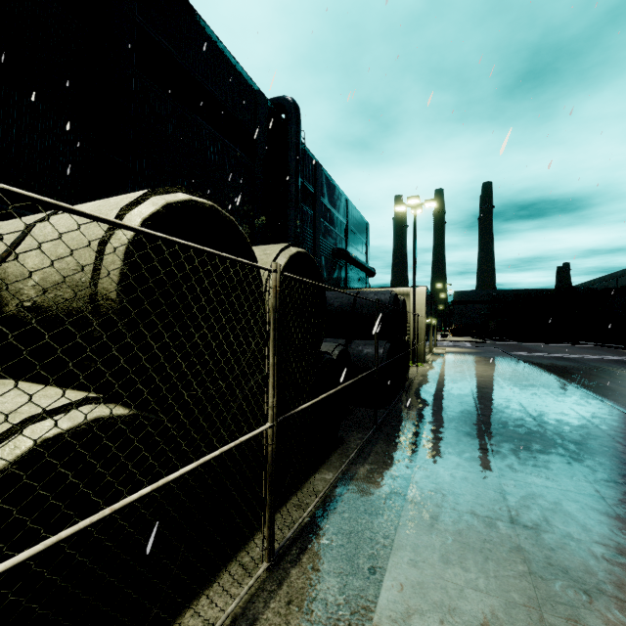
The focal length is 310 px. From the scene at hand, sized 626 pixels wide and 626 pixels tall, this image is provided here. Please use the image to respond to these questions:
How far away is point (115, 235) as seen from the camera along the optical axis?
2.26 meters

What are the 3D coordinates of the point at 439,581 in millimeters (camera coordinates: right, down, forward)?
(1164, 2468, 2877)

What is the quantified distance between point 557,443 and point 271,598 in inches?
252

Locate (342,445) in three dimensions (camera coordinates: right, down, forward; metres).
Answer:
(0.61, 2.72, 6.43)

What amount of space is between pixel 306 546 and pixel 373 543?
77 centimetres

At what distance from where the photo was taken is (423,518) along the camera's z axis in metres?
3.80

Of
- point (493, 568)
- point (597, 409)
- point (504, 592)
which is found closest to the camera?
point (504, 592)

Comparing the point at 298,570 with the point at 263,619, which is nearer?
the point at 263,619

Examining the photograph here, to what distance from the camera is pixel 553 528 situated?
3.66 m

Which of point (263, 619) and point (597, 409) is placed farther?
point (597, 409)

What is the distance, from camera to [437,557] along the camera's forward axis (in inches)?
125

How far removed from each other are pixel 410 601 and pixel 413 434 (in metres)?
4.80

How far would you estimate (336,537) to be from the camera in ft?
12.1

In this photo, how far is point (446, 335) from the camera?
56375 millimetres

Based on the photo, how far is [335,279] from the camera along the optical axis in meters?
28.9

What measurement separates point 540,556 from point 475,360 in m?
20.4

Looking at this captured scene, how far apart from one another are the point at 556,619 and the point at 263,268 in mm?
3834

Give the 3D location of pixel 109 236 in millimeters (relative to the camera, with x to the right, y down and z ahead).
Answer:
(-1449, -546, 2225)

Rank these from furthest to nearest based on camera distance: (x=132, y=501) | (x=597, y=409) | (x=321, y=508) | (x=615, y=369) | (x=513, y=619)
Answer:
1. (x=615, y=369)
2. (x=597, y=409)
3. (x=321, y=508)
4. (x=513, y=619)
5. (x=132, y=501)

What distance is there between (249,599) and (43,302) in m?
3.08

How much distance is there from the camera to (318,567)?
322 cm

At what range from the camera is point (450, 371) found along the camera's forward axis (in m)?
16.2

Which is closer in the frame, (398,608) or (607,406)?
(398,608)
